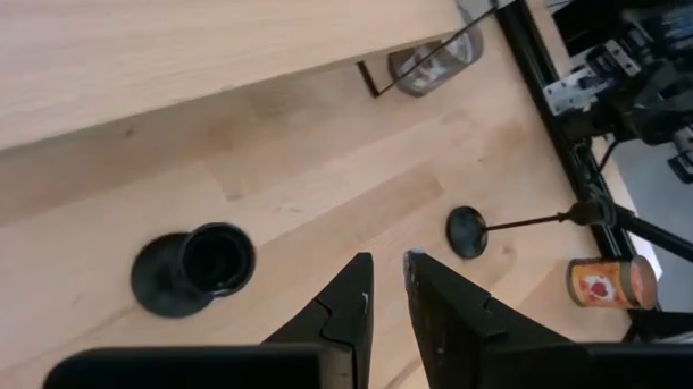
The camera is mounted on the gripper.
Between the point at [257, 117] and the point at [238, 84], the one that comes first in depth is the point at [238, 84].
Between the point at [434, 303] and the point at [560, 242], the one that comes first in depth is the point at [434, 303].
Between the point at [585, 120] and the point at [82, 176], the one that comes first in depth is the point at [82, 176].
